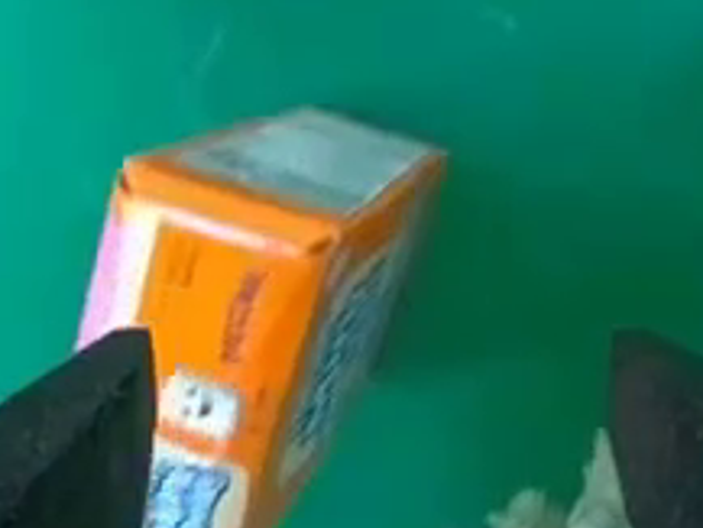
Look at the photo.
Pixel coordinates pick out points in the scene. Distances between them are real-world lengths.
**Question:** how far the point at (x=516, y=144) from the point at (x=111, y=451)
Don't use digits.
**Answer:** Twenty-one centimetres.

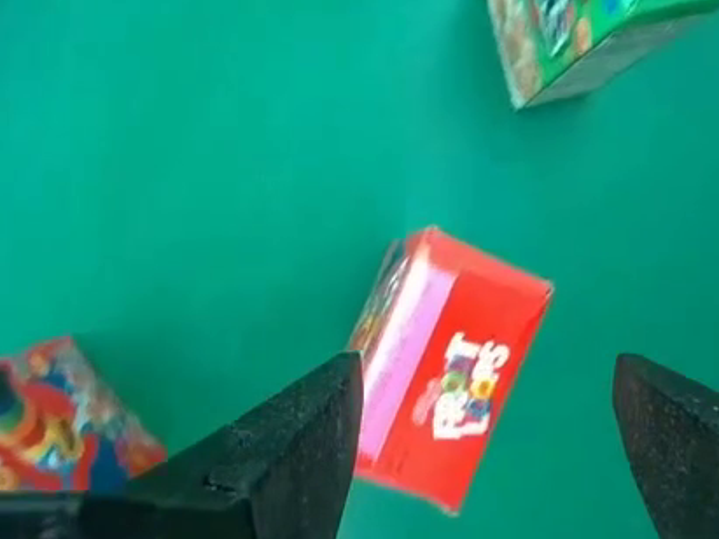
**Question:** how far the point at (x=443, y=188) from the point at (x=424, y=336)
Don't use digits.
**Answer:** Thirteen centimetres.

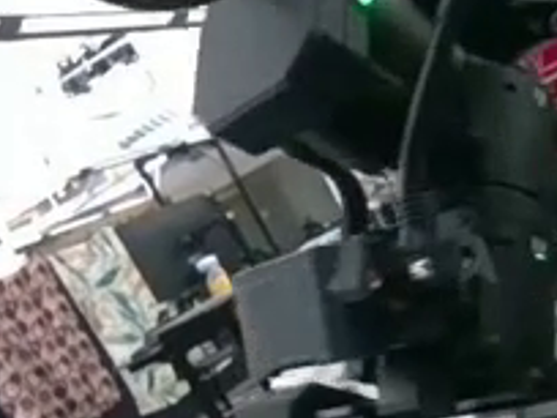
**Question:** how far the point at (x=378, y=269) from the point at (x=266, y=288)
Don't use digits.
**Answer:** Four centimetres.

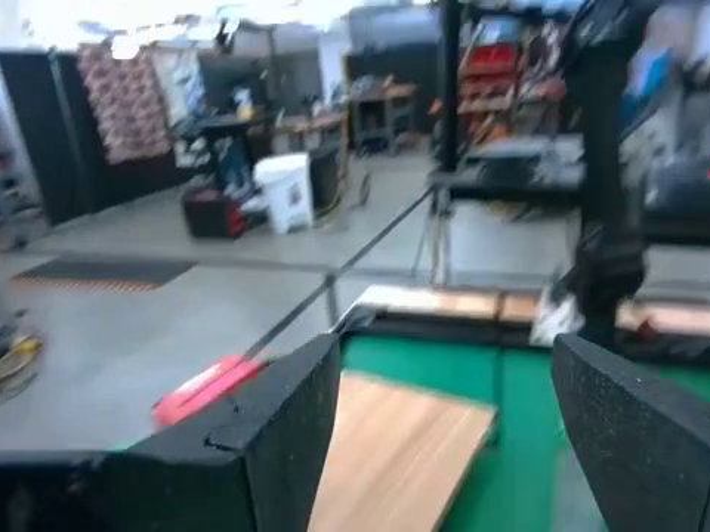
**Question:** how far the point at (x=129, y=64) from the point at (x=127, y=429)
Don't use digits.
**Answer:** Four hundred sixty-eight centimetres.

